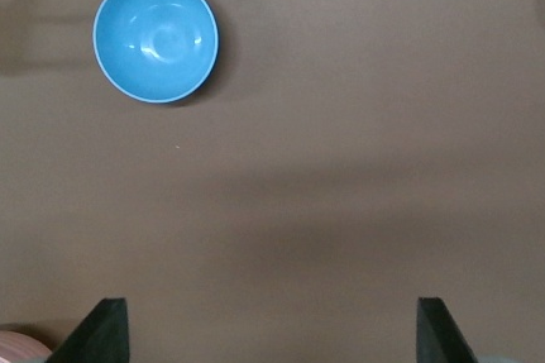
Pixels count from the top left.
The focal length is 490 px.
Aiming the tool tip at the blue bowl at (x=156, y=36) without moving forward requires 0.158 m to the left and 0.126 m up.
The blue bowl at (x=156, y=36) sits 0.553 m from the camera.
